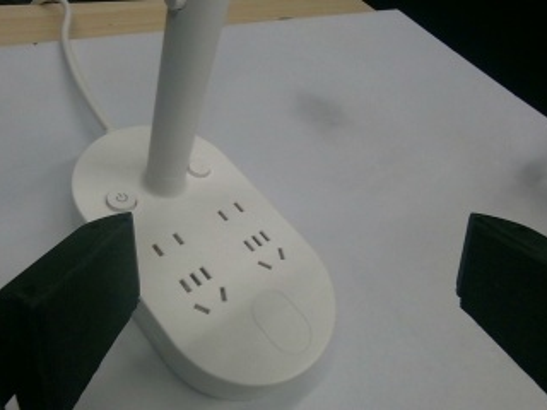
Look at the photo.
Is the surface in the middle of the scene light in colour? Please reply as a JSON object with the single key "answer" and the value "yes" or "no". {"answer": "yes"}
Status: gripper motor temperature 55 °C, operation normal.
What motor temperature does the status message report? The status message reports a motor temperature of 55 °C.
I need the actual distance from pixel (337, 342) to pixel (441, 392), not the on-screen one. I need it in millimetres. 73 mm
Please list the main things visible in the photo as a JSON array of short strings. ["white rounded base with power sockets", "white upright stem", "white cable", "round buttons", "pale tabletop covering", "two dark gripper fingers"]
Tell me the distance between pixel (479, 202) and the round power button at (122, 200). I need it in millimetres. 337 mm
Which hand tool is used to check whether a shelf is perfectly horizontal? A spirit level
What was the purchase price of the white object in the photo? The purchase price cannot be determined from the photo.
